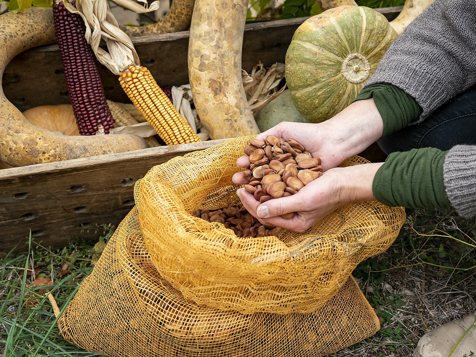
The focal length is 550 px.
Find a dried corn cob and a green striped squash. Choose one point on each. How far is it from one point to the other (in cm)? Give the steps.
Dried corn cob: at (81, 72), depth ≈ 88.2 cm
Green striped squash: at (335, 59), depth ≈ 88.3 cm
Difference across the image ≈ 40.7 cm
Depth difference = 88.3 - 88.2 = 0.1 cm
Straight-line distance = sqrt(difference across the image^2 + depth difference^2) = sqrt(40.7^2 + 0.1^2) = 40.7 cm
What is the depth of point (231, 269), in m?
0.583
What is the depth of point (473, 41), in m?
0.713
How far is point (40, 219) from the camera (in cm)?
81.3
